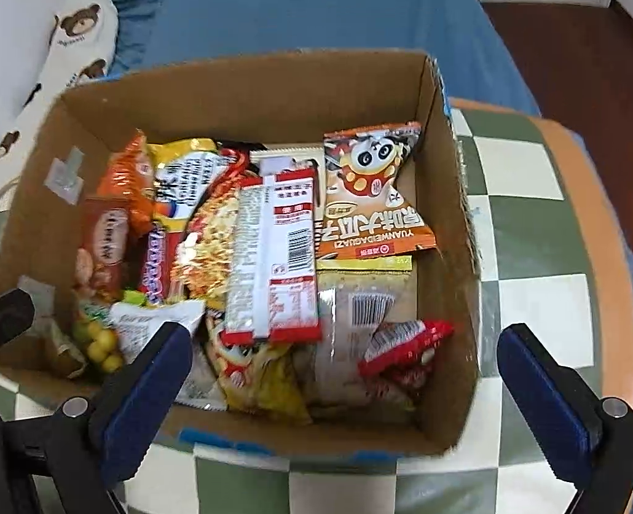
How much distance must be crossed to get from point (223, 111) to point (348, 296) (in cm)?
18.3

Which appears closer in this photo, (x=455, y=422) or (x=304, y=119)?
(x=455, y=422)

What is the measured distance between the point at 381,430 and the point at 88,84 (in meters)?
0.356

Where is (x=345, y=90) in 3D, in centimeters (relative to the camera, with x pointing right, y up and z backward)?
(2.0, 12.4, -26.4)

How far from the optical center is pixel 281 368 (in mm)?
235

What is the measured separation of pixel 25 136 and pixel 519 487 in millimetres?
1368

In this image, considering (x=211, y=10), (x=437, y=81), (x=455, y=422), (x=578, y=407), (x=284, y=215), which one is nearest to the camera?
(x=578, y=407)

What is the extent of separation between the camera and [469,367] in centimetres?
17.1

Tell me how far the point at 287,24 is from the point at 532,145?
85.8 centimetres

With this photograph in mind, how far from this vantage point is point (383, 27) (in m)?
0.819

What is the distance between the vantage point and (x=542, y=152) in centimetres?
31.3

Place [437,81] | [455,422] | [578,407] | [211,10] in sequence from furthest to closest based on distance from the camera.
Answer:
[211,10] > [437,81] > [455,422] > [578,407]

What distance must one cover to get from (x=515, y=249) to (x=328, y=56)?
20.3 centimetres

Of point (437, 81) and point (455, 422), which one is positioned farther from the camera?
point (437, 81)

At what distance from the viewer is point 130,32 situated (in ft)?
3.603

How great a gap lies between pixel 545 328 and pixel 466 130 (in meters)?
0.196

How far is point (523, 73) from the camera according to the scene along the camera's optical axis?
1217mm

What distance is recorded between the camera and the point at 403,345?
20.6cm

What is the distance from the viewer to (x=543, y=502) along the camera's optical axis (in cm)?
20.8

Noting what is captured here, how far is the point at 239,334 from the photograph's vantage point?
0.220 metres

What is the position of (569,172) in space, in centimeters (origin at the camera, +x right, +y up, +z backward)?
(24.0, 7.5, -29.7)

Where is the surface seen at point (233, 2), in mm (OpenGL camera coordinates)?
(-289, 821, -1017)

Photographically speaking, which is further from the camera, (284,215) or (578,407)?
(284,215)
